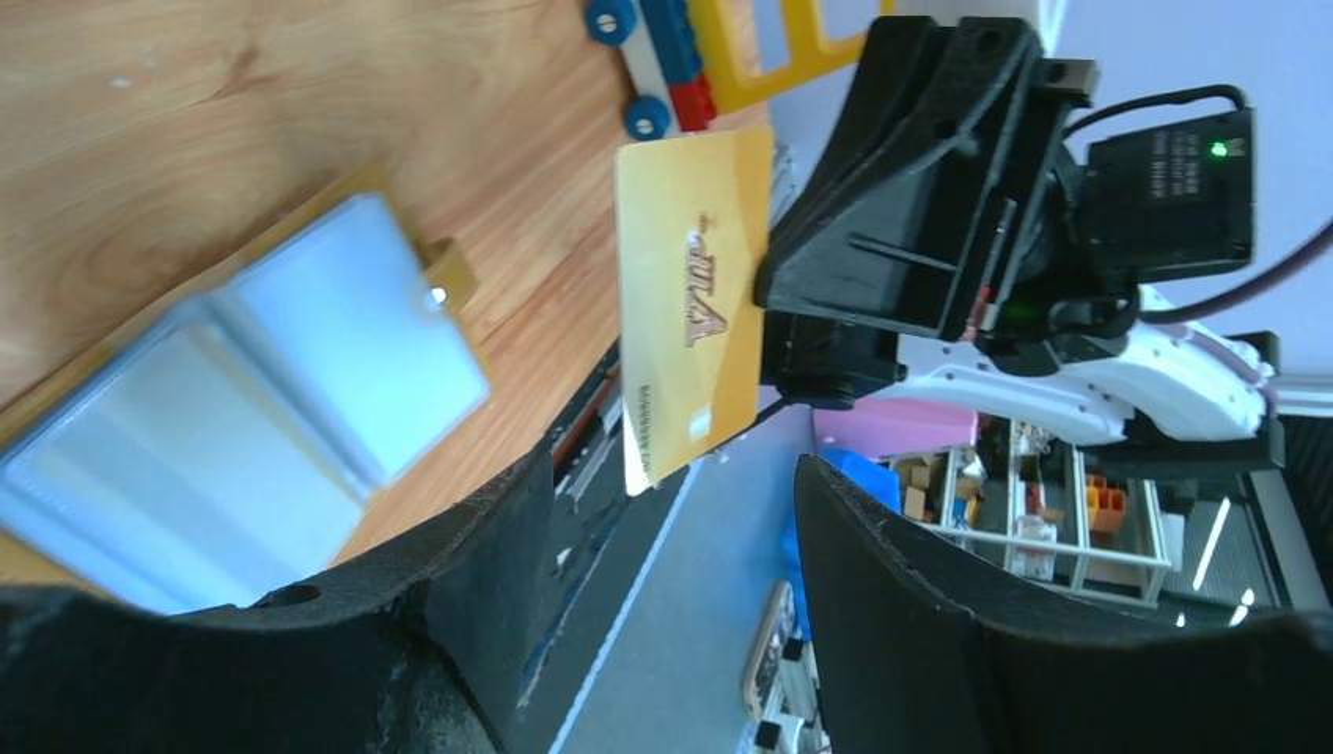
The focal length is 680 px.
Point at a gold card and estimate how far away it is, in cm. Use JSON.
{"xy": [692, 181], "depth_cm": 14.9}
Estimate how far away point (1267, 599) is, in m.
3.924
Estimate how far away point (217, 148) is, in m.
0.206
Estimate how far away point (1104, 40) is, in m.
0.574
